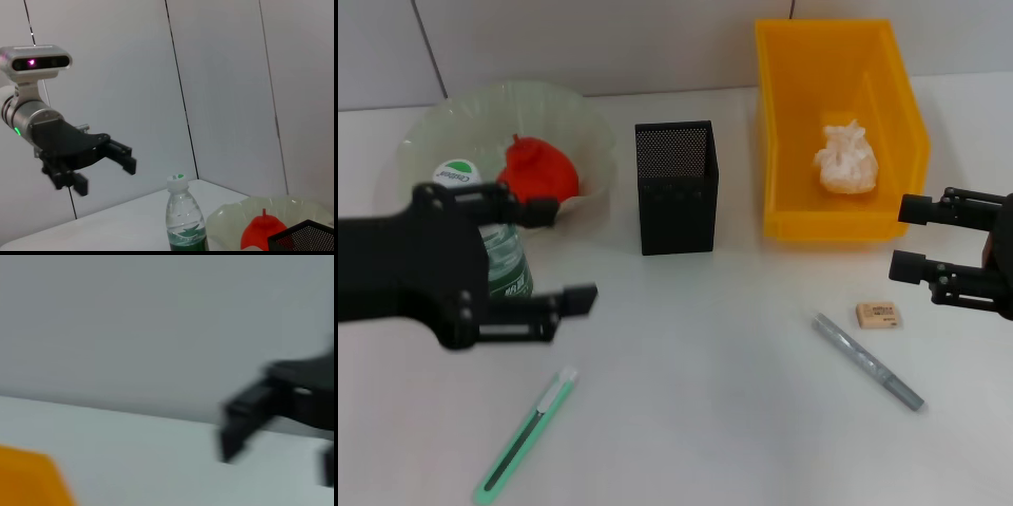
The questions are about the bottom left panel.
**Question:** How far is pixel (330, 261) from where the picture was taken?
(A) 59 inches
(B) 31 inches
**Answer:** B

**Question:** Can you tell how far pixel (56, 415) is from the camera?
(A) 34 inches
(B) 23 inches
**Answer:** A

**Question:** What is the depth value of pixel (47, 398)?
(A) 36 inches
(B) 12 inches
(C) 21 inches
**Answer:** A

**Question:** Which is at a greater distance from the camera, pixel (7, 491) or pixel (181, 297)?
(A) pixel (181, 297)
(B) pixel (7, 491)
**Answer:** A

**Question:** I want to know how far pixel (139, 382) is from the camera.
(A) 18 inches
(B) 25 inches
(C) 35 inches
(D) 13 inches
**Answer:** C

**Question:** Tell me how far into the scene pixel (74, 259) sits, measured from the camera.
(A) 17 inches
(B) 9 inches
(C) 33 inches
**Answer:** C

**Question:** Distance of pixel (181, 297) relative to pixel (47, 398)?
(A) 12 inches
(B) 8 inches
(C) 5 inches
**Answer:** B

